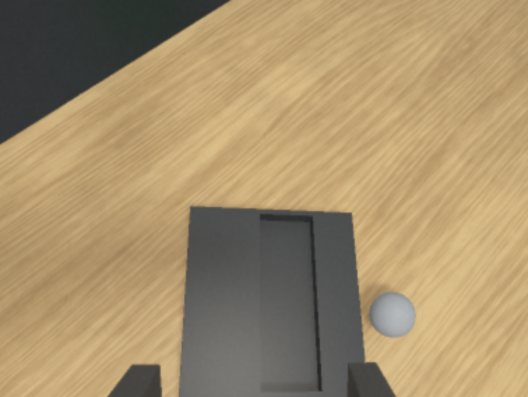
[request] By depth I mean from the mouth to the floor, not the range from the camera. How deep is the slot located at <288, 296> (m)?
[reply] 0.015
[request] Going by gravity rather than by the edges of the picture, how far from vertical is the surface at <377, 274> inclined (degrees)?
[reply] 90
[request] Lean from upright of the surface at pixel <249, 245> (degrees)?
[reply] 90
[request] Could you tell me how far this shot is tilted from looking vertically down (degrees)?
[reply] 27
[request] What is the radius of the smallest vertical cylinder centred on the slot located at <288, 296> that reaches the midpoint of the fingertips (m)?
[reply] 0.099
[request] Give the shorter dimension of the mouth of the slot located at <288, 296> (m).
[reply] 0.051
